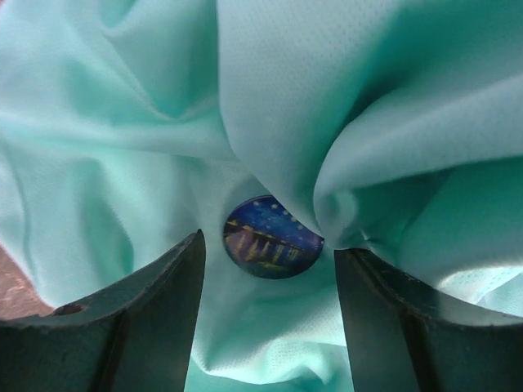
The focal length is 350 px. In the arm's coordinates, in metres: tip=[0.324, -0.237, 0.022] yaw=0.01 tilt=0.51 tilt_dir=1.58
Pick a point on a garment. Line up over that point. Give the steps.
Garment: pixel (412, 114)
Spot straight below the gripper: (270, 233)
Offset right in the image ≈ 0.038 m
Offset up in the image ≈ 0.059 m
Image right, in the arm's axes = (cos(yaw), sin(yaw)) = (cos(0.01), sin(0.01)) = (1.000, 0.010)
Image up, in the arm's axes = (-sin(yaw), cos(yaw)) = (-0.010, 1.000)
Move = offset right × image right + offset up × image up = 0.038 × (1.000, 0.010) + 0.059 × (-0.010, 1.000) = (0.037, 0.059) m
Target = tip + move = (0.324, -0.237) + (0.037, 0.059) = (0.361, -0.178) m
Length of the move = √(0.037² + 0.059²) = 0.070 m
Lined up before moving (within 0.02 m)? 0.070 ≥ 0.02, so no
